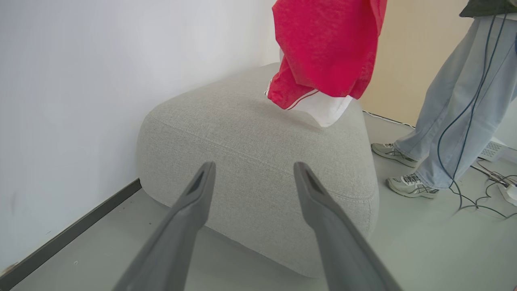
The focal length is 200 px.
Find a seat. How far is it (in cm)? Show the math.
Location: (250, 133)
Endpoints: (162, 103), (377, 212)
Apparent span = √((377 − 162)² + (212 − 103)²) = 241 px
Physical span ≈ 49.3 cm
Depth = focal length × physical span / apparent span = 200 × 49.3 / 241 = 40.9 cm
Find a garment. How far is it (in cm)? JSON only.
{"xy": [323, 49], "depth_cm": 29.5}
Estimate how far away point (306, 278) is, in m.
0.510
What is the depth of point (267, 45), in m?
1.162
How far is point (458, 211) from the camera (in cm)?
84.9
